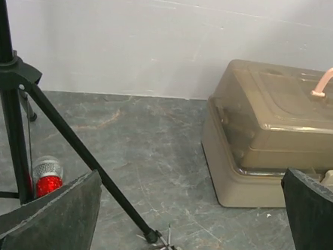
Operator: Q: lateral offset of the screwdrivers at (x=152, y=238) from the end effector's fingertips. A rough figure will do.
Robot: About 7 centimetres left, I think.
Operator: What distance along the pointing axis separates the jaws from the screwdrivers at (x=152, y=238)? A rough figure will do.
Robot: 12 centimetres more.
